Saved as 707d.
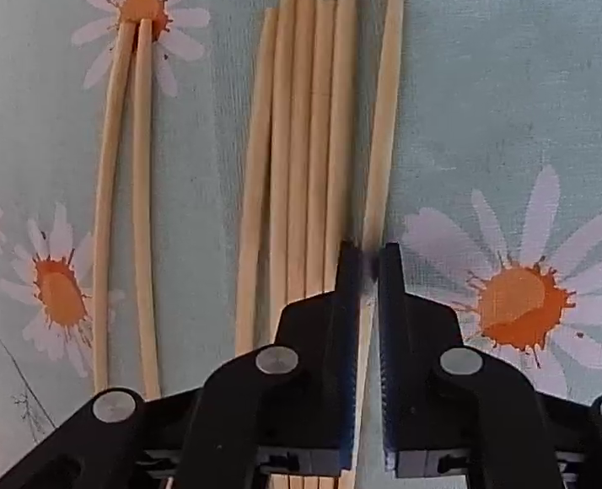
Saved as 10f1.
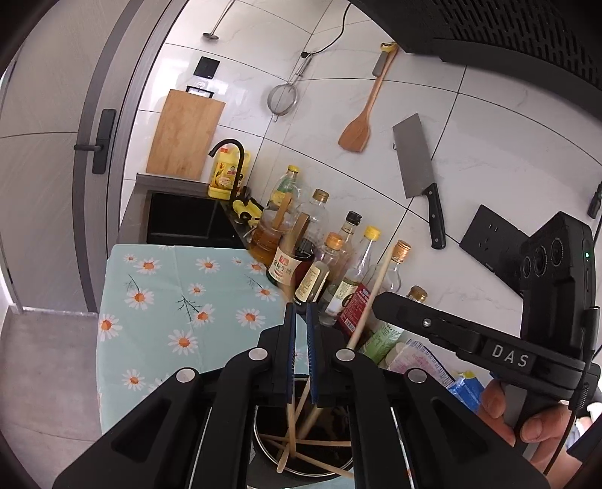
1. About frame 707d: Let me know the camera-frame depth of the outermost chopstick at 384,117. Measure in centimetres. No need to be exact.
12 cm
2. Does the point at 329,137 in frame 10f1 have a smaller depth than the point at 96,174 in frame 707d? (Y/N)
N
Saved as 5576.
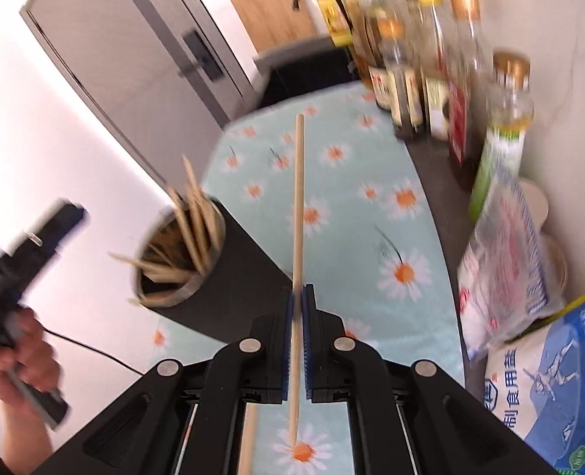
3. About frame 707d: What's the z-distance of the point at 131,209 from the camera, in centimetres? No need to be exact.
16 cm
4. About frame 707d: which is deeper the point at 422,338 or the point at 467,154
the point at 467,154
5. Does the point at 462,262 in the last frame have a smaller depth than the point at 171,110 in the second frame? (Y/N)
Y
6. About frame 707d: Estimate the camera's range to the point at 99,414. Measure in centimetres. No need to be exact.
7 cm
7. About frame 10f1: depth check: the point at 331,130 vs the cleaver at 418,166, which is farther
the point at 331,130
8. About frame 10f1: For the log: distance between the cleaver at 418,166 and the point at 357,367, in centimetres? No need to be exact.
45 cm
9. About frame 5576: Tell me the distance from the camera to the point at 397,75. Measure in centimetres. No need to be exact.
29 cm
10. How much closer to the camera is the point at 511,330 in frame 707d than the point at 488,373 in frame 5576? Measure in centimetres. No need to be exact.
4 cm
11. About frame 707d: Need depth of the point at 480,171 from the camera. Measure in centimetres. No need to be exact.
12 cm
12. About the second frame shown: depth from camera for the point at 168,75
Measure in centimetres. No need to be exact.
59 cm
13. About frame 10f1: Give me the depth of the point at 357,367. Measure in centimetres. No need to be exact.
7 cm
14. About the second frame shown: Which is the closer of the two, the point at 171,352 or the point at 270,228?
the point at 171,352
